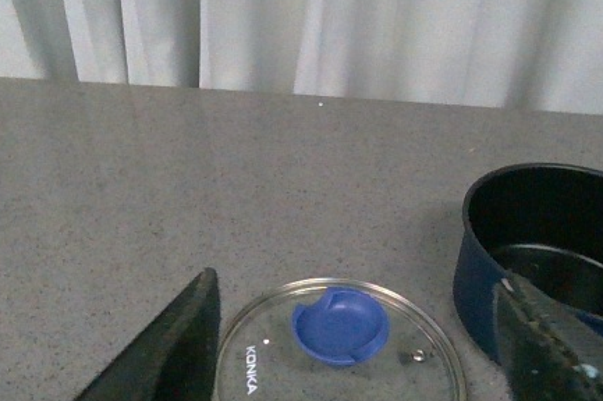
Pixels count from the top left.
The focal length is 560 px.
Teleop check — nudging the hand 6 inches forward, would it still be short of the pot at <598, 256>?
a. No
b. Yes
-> b.
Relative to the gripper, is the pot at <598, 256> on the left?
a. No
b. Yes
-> a.
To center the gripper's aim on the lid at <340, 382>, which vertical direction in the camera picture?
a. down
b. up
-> a.
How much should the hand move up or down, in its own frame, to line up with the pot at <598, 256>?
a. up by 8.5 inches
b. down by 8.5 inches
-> b.
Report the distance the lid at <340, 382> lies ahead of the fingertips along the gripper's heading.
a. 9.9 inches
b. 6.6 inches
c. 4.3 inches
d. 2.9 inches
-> b.
